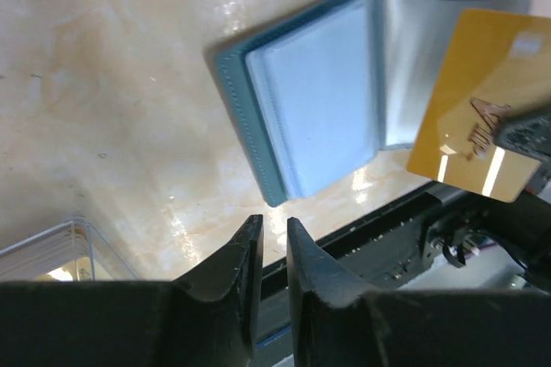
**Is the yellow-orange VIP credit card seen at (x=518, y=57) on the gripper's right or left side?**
Right, as far as I can tell.

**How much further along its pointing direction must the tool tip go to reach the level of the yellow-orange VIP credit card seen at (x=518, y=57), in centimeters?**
Approximately 4.0 centimeters.

